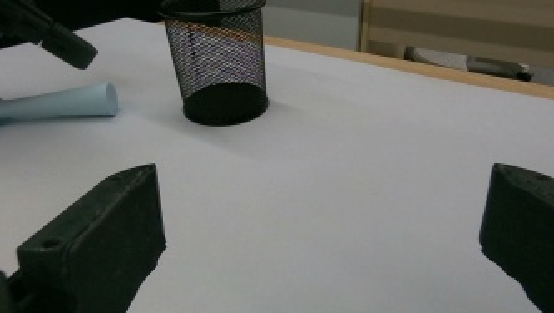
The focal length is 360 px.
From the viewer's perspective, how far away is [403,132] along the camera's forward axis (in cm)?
30.2

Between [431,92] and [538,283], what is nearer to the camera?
[538,283]

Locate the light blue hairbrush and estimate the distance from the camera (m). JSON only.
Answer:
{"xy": [17, 107], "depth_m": 0.339}

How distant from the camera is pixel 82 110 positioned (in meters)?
0.340

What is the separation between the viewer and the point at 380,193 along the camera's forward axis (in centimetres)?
23.8

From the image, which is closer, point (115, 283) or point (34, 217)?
point (115, 283)

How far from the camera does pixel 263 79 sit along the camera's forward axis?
334 millimetres

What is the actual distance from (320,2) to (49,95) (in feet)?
4.459

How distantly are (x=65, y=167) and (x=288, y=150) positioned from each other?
0.561 ft

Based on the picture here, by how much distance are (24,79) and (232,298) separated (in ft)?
1.373

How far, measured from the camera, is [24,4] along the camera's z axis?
1.052 feet

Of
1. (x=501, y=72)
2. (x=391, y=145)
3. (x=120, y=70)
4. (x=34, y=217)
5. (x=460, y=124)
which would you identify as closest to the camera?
(x=34, y=217)

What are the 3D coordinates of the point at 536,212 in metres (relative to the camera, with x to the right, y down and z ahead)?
(0.056, 0.012, 0.075)

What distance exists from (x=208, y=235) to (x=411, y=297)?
0.116 m

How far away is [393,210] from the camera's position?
0.224 m

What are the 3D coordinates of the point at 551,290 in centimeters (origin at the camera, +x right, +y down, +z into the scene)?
(5.7, 2.8, 7.3)

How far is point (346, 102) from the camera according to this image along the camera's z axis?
35.5cm

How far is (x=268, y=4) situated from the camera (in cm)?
164.8
